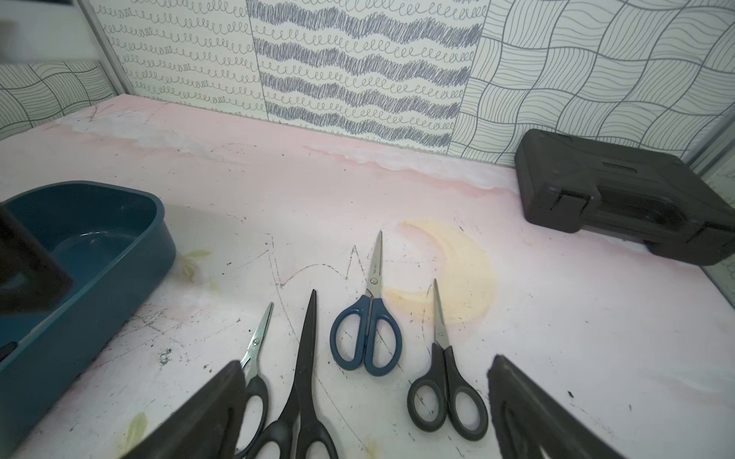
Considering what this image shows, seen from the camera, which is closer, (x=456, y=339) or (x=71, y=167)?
(x=456, y=339)

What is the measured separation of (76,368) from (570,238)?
556mm

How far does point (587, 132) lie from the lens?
1.479 feet

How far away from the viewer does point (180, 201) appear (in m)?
0.375

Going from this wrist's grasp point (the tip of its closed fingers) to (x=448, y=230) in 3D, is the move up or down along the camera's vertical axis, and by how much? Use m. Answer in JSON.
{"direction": "up", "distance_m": 0.044}

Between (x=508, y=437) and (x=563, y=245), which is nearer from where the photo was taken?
(x=508, y=437)

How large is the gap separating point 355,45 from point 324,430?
0.521 m

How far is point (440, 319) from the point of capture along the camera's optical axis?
0.262m

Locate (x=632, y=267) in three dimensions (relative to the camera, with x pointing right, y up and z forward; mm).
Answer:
(349, -52, 333)

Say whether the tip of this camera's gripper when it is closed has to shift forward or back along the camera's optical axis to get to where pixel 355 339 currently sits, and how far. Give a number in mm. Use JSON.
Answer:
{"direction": "forward", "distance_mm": 155}

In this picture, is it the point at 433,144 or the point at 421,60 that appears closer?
the point at 421,60

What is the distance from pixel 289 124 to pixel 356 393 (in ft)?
1.761

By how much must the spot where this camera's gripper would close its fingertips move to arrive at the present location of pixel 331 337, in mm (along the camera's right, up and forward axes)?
(-31, -48, 145)

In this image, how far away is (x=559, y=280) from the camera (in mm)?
312

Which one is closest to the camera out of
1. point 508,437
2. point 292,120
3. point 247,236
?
point 508,437

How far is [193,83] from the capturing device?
58.7 centimetres

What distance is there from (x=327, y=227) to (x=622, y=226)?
388mm

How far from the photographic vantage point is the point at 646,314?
0.286 metres

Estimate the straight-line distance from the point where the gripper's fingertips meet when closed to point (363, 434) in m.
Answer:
0.145

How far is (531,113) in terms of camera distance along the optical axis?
45.6cm

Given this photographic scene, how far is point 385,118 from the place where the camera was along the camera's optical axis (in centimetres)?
52.6

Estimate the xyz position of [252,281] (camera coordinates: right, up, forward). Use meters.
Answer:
(-0.125, -0.059, 0.288)

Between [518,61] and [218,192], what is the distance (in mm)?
515

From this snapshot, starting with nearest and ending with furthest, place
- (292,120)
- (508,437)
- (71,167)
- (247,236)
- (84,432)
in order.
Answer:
1. (508,437)
2. (84,432)
3. (247,236)
4. (71,167)
5. (292,120)

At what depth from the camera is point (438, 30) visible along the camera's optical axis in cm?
42.0

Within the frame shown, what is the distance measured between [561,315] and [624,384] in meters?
0.067

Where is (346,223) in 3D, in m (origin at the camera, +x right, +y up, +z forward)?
(-0.024, 0.002, 0.362)
